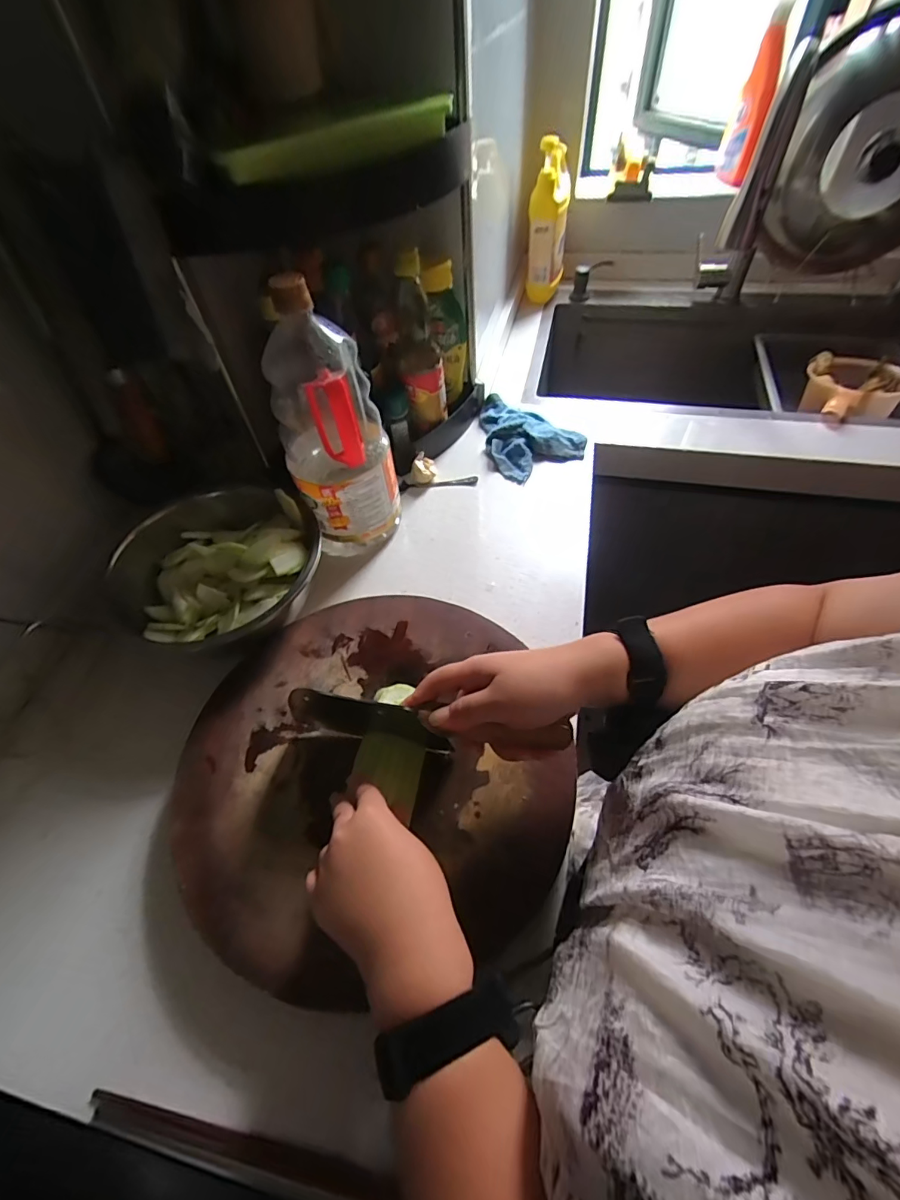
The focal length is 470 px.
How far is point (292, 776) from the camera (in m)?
0.412
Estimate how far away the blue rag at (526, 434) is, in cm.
72.1
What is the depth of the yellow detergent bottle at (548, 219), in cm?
89.9
